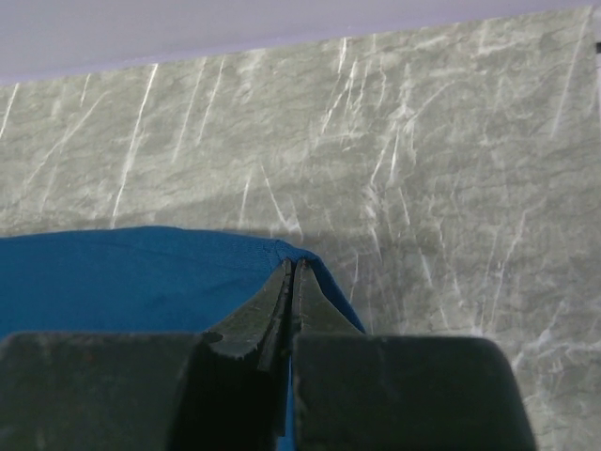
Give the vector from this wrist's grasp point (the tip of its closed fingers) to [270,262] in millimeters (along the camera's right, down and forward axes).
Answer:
(-19, 7, 94)

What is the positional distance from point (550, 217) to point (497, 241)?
3.6cm

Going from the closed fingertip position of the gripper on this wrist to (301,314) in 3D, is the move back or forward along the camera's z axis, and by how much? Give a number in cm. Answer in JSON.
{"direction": "back", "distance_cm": 5.9}

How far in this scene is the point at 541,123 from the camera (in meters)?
0.241

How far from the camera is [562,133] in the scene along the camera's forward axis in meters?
0.238

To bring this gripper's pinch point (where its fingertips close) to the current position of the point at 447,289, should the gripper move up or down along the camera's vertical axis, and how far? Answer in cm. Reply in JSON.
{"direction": "down", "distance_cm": 2.6}

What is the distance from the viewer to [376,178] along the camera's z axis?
0.263 meters

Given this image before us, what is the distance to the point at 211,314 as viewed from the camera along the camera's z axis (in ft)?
0.861

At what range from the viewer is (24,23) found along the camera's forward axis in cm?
27.4

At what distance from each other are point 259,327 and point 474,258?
202 millimetres

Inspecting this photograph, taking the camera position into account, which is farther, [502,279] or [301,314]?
[502,279]

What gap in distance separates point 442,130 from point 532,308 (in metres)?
0.131

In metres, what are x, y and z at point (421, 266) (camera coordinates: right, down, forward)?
(0.077, 0.029, 0.251)

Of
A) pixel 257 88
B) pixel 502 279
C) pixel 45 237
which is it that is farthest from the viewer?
pixel 45 237

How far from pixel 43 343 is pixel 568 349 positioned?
27.7 cm

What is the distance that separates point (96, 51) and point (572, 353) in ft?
1.373

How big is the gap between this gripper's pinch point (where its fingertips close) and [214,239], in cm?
12.9

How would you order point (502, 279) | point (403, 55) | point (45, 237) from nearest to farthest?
point (502, 279) → point (403, 55) → point (45, 237)

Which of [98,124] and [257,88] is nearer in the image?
[257,88]

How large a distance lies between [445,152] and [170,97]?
224 millimetres

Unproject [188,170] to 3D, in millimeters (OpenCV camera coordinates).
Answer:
(-96, -43, 297)

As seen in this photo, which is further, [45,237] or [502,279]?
[45,237]

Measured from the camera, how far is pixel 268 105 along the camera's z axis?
28.6cm

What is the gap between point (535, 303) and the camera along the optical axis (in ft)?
0.766

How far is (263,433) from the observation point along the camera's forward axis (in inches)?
2.82

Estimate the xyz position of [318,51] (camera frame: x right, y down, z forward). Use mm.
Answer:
(8, -132, 281)

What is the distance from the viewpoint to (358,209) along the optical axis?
0.264 meters
